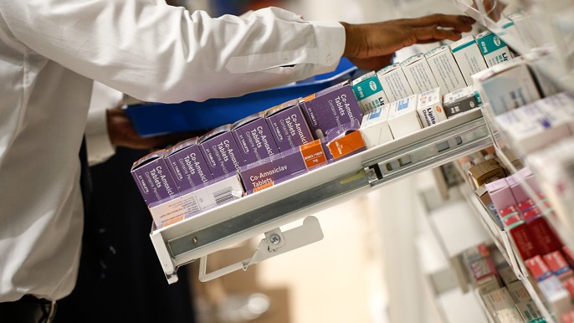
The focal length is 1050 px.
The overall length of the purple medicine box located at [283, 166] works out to 0.11 m.
